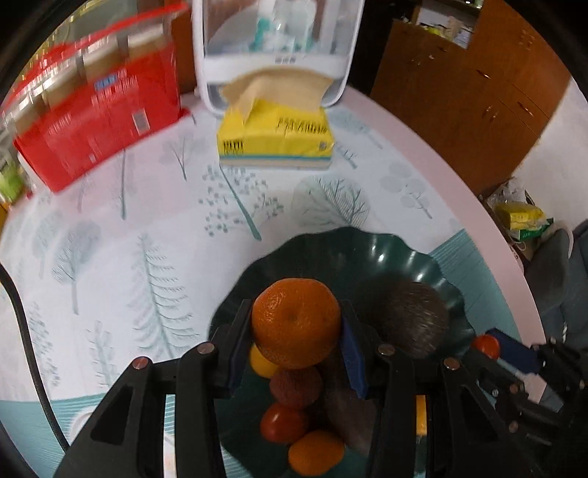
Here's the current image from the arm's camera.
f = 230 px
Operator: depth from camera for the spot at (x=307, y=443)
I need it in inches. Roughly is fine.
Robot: Around 4 inches.
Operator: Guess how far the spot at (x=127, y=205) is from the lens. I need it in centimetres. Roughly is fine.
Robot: Around 22 centimetres.
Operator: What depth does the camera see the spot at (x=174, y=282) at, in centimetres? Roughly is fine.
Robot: Around 18 centimetres.
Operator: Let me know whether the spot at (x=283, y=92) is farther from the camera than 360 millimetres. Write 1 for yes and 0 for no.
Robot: 0
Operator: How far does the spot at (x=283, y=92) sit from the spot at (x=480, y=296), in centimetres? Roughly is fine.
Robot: Around 34 centimetres.
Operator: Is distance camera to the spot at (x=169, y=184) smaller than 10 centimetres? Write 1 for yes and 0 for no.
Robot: 0
